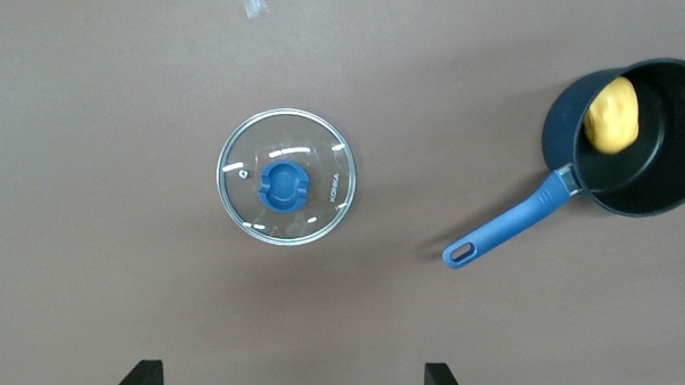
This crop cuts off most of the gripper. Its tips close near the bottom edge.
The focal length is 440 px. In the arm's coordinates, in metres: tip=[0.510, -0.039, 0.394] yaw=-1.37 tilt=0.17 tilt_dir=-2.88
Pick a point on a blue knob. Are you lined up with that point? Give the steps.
Blue knob: at (286, 181)
Where the gripper would land: (311, 171)
Offset right in the picture ~ -0.028 m
Offset up in the picture ~ -0.001 m
Picture right, in the arm's axes = (cos(yaw), sin(yaw)) = (cos(-1.37), sin(-1.37)) = (0.199, -0.980)
Picture up, in the arm's axes = (-sin(yaw), cos(yaw)) = (0.980, 0.199)
Move = offset right * picture right + offset up * picture up = -0.028 * (0.199, -0.980) + (-0.001) * (0.980, 0.199) = (-0.007, 0.027) m
Target = tip + move = (0.510, -0.039) + (-0.007, 0.027) = (0.503, -0.012) m
Length of the move = sqrt((-0.007)**2 + 0.027**2) = 0.028 m
Lined up (within 0.02 m)? 0.028 >= 0.02, so no
